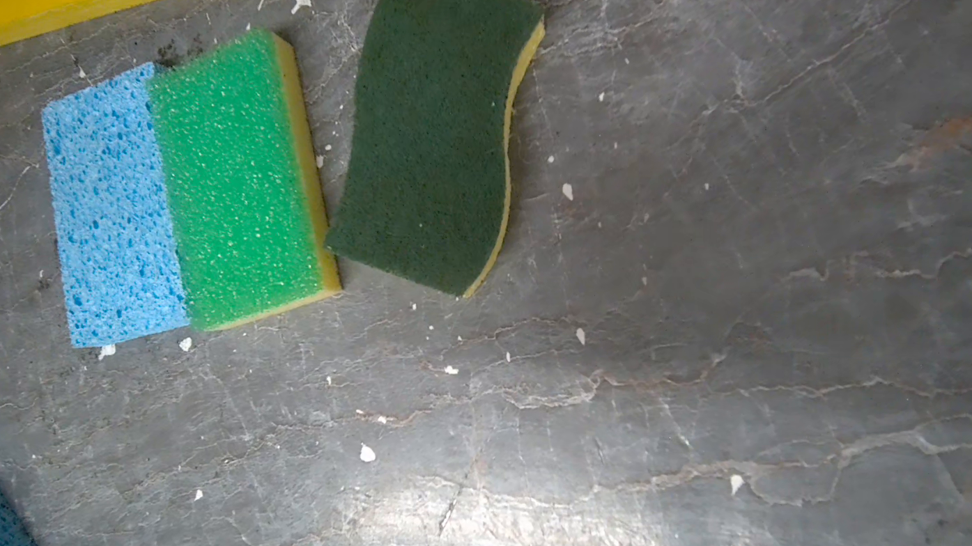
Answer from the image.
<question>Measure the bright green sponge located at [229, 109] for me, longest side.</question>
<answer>Approximately 11.4 centimetres</answer>
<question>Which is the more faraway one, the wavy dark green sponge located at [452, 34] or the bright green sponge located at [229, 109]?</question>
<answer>The bright green sponge</answer>
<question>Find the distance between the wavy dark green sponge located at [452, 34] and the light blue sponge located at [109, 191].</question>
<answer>Approximately 19.0 centimetres</answer>
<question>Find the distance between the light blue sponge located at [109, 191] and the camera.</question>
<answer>Approximately 23.4 centimetres</answer>
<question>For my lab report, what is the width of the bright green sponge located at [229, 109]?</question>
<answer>Approximately 7.0 centimetres</answer>
